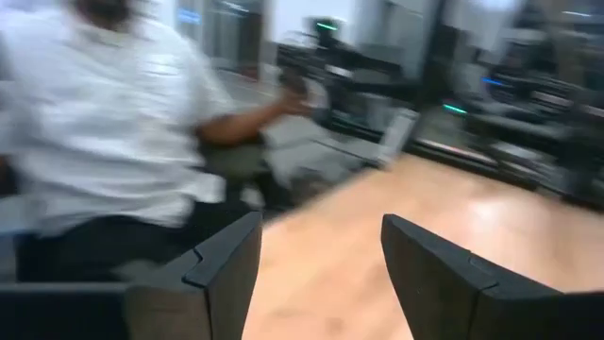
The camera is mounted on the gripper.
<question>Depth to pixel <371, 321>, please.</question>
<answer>The camera is separated from pixel <371, 321> by 30 cm.</answer>
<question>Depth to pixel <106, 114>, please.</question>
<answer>The camera is separated from pixel <106, 114> by 60 cm.</answer>
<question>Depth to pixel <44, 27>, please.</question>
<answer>The camera is separated from pixel <44, 27> by 52 cm.</answer>
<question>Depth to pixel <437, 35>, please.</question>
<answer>The camera is separated from pixel <437, 35> by 69 cm.</answer>
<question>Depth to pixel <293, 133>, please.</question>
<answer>The camera is separated from pixel <293, 133> by 356 cm.</answer>
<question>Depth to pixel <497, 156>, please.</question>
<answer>The camera is separated from pixel <497, 156> by 70 cm.</answer>
